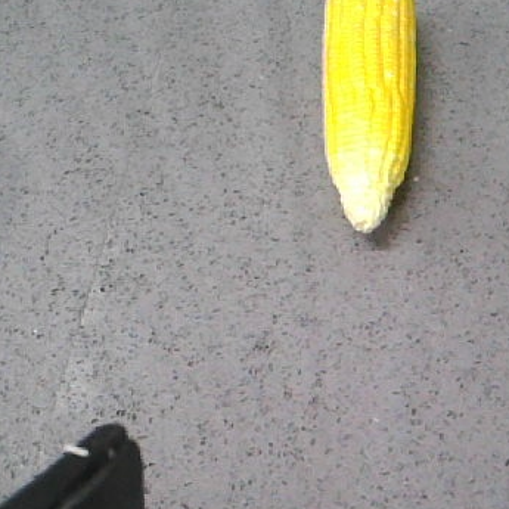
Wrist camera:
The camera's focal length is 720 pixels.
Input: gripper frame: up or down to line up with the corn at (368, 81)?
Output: Up
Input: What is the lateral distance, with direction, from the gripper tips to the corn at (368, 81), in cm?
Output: 1.1 cm right
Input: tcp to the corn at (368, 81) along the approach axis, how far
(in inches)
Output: Around 10.6 in
